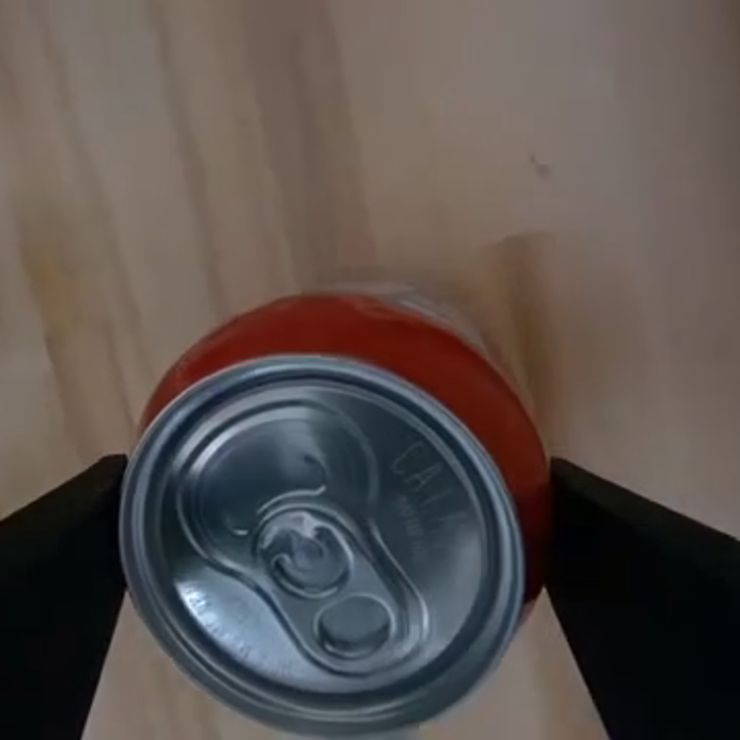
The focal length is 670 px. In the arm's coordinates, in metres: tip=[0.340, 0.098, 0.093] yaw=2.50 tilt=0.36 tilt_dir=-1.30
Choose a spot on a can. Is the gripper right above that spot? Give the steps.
Can: pixel (338, 490)
Spot straight below the gripper: (337, 492)
Error right in the picture ≈ 0.005 m
Error up in the picture ≈ 0.007 m
Picture right, in the arm's axes = (cos(yaw), sin(yaw)) = (cos(2.50), sin(2.50)) = (-0.801, 0.598)
Picture up, in the arm's axes = (-sin(yaw), cos(yaw)) = (-0.598, -0.801)
Move = error right × picture right + error up × picture up = 0.005 × (-0.801, 0.598) + 0.007 × (-0.598, -0.801) = (-0.008, -0.003) m
Goal = tip + move = (0.340, 0.098) + (-0.008, -0.003) = (0.332, 0.095) m
Length of the move = √((-0.008)² + (-0.003)²) = 0.009 m
Lined up (within 0.02 m)? 0.009 < 0.02, so yes
